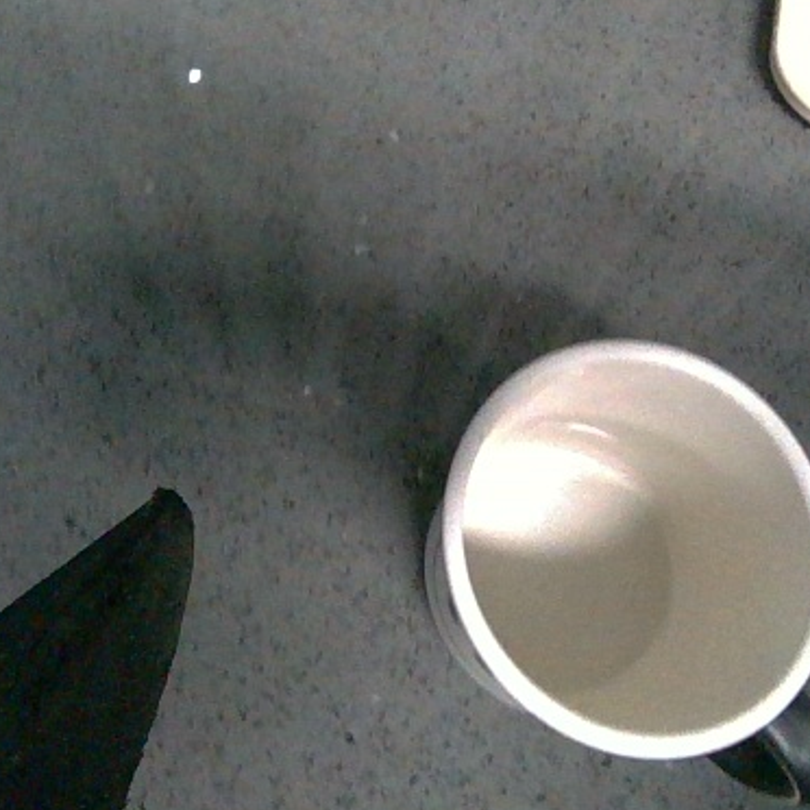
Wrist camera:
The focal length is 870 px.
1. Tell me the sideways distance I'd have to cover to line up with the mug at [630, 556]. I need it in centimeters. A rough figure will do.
Right: 5 cm
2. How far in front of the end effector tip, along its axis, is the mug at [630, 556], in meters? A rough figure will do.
0.13 m
